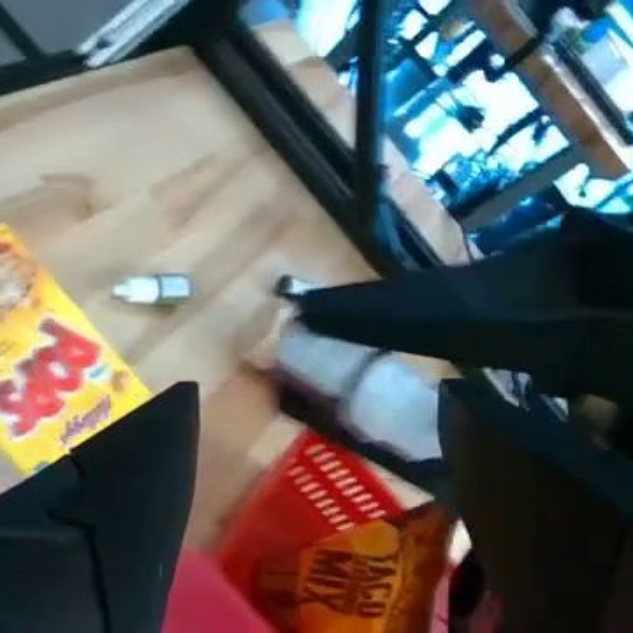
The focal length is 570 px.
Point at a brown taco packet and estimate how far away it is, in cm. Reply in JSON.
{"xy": [352, 586], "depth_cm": 28.4}
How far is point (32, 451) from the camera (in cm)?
24.5
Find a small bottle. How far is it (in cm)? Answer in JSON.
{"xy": [145, 289], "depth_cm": 34.9}
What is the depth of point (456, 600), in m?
0.191
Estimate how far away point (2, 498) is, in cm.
6.3
